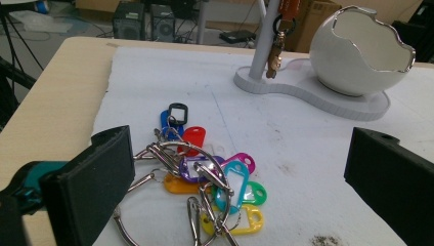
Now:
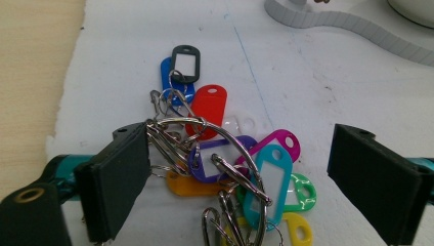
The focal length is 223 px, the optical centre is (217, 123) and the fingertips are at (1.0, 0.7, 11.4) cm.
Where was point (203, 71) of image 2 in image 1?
[189, 119]
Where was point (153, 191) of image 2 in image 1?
[153, 190]
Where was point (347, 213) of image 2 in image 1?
[289, 208]
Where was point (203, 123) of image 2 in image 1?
[189, 145]
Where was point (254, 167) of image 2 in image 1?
[222, 172]
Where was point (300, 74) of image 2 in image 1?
[257, 122]
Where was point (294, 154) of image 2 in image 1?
[250, 168]
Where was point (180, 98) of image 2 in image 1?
[174, 133]
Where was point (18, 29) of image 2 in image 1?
[58, 92]
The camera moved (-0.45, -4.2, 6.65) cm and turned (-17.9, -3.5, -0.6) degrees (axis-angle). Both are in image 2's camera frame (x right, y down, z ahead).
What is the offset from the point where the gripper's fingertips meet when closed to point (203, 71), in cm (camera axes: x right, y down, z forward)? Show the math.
Match in image 1: (189, 119)
Lens distortion: small
Corrected for the turn = (189, 119) rotated by (17.9, 3.5, 0.6) degrees = (202, 47)
Shift in y = 47 − 71 = -24 px
Pixels from centre = 47 − 123 = -76 px
Depth = (focal length × move down − pixels from centre × move ahead) / shift = (223 × (-4.2) − (-76) × 6.65) / (-24) = (-936.6 − (-505.4)) / (-24) = -431.2 / (-24) = 18.0 cm
Right of the camera = (x − centre x) × depth / focal length = (203 − 217) × 18.0 / 223 = -1.1 cm
Down from the camera = (y − centre y) × depth / focal length = (71 − 123) × 18.0 / 223 = -4.2 cm
From the fingertips = (right, down, depth) − fingertips = (-1.1, -4.2, 18.0) − (1.0, 0.7, 11.4) = (-2.1, -4.9, 6.6) cm
If I closed now, would that point be between the fingertips? no
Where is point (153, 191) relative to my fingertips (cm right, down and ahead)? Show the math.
Match in image 1: (153, 190)
Lens distortion: small
Corrected for the turn = (153, 190) rotated by (17.9, 3.5, 0.6) degrees = (170, 117)
Shift in y = 117 − 191 = -74 px
Pixels from centre = 117 − 123 = -6 px
Depth = (focal length × move down − pixels from centre × move ahead) / shift = (223 × (-4.2) − (-6) × 6.65) / (-74) = (-936.6 − (-39.9)) / (-74) = -896.7 / (-74) = 12.1 cm
Right of the camera = (x − centre x) × depth / focal length = (153 − 217) × 12.1 / 223 = -3.5 cm
Down from the camera = (y − centre y) × depth / focal length = (191 − 123) × 12.1 / 223 = 3.7 cm
From the fingertips = (right, down, depth) − fingertips = (-3.5, 3.7, 12.1) − (1.0, 0.7, 11.4) = (-4.5, 3.0, 0.7) cm
If I closed now, would that point be between the fingertips? no
